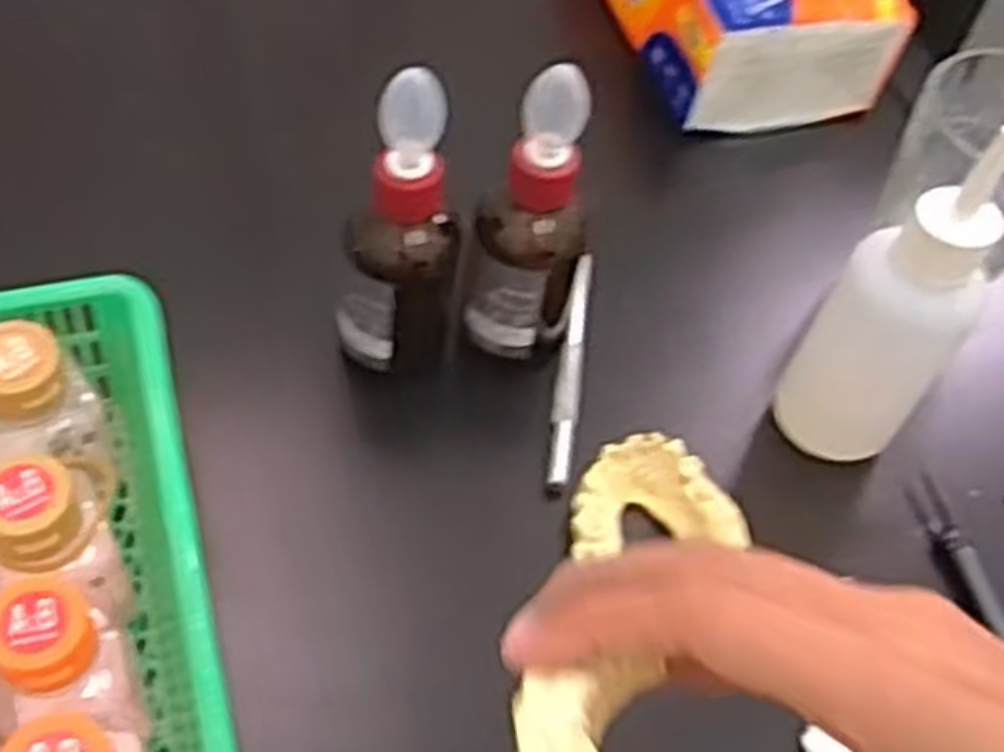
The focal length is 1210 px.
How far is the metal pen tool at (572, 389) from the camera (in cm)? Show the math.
Edge pixels: (579, 257), (556, 498)
True span parallel to the image plane ≈ 9.6 cm
Span in pixels = √((579 - 556)² + (498 - 257)²) = 242 px
Distance from the camera = focal length · true span / span in pixels = 1210 · 9.6 / 242 = 48.0 cm
